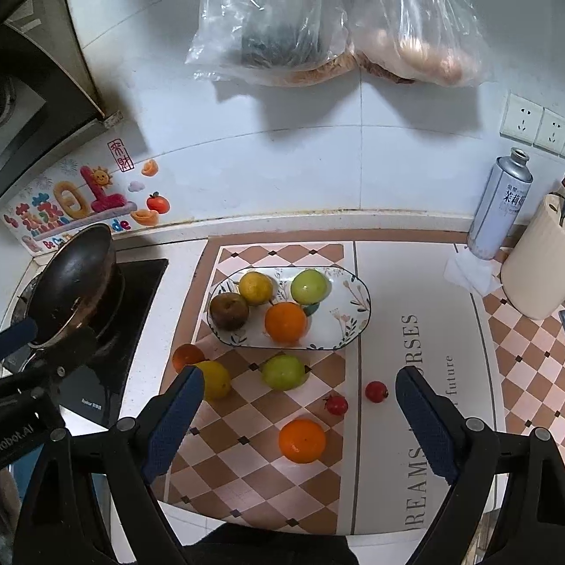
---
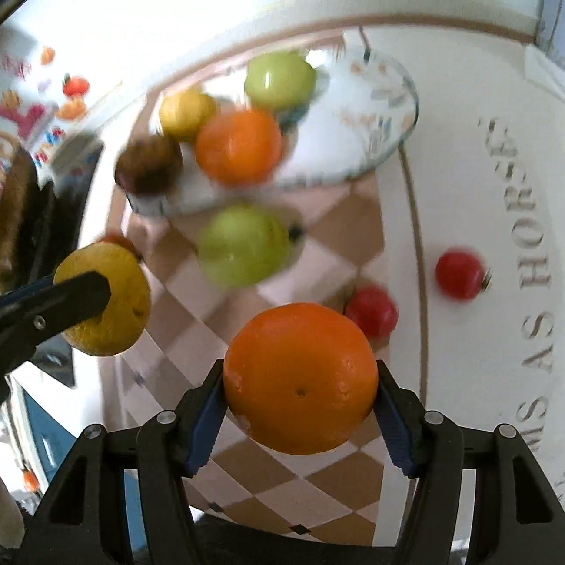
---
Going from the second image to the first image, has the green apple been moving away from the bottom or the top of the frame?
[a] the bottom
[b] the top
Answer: [b] the top
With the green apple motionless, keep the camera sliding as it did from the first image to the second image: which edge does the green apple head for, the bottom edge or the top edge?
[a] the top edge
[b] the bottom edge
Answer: [a] the top edge
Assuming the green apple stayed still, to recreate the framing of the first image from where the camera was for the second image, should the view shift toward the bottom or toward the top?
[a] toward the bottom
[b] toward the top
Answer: [b] toward the top
